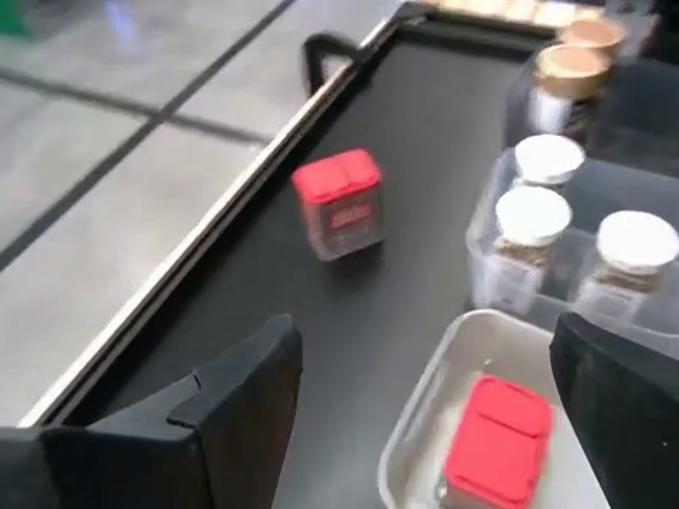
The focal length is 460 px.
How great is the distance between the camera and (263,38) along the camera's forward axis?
248.0 centimetres

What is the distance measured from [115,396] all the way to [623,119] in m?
0.58

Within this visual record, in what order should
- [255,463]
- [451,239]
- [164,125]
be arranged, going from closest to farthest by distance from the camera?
[255,463] → [451,239] → [164,125]

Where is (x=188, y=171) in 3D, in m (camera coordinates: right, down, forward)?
(-0.589, -0.327, 1.875)

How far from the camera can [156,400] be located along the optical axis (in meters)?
0.07

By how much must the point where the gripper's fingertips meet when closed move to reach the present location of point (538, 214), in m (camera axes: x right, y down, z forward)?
(0.116, -0.048, 0.195)

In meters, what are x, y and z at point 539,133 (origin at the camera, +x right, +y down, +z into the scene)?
(0.202, -0.122, 0.444)

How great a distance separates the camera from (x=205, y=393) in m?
0.07

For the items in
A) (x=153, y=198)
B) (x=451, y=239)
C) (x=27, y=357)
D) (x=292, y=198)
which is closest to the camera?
(x=451, y=239)

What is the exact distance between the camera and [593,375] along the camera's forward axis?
0.08 m

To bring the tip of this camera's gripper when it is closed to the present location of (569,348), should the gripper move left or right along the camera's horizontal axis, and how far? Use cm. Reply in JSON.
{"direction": "right", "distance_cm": 2.7}

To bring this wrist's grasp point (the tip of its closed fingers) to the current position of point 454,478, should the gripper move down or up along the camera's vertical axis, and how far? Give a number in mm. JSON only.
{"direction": "down", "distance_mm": 98}

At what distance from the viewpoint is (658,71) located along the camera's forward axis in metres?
0.45

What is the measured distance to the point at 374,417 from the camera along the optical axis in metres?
0.34

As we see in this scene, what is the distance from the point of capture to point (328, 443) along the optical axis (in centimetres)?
33.6

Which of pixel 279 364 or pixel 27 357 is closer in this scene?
pixel 279 364

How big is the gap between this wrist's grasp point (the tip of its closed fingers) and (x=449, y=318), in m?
0.29

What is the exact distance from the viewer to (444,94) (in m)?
0.59

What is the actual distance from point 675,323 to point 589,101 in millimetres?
216

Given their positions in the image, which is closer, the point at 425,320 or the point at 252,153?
the point at 425,320

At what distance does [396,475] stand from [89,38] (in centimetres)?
311.6

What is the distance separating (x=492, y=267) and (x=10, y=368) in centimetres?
156.1

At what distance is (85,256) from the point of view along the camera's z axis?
166.1 centimetres

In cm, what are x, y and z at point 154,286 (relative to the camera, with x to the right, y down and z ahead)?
(-16.3, 2.8, 42.3)

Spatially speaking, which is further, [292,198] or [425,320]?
[292,198]

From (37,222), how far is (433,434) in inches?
75.11

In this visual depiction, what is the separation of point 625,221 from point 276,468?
0.29 m
